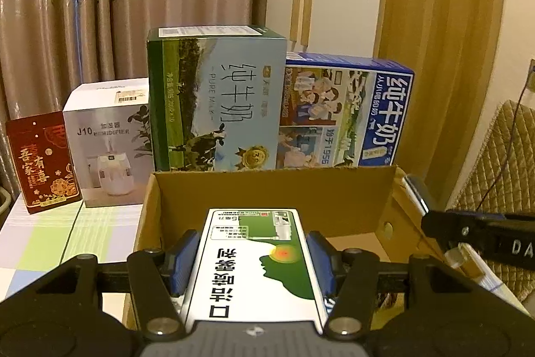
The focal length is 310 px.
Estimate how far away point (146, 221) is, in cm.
29.6
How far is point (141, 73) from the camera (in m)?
1.261
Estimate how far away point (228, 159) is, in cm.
50.9
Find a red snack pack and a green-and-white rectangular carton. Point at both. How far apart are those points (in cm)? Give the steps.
Red snack pack: pixel (38, 144), depth ≈ 40.2 cm
Green-and-white rectangular carton: pixel (215, 80), depth ≈ 43.1 cm
Difference across the image ≈ 29.6 cm
Depth difference = 43.1 - 40.2 = 2.9 cm
Distance = √(difference across the image² + depth difference²) = √(29.6² + 2.9²) = 29.7 cm
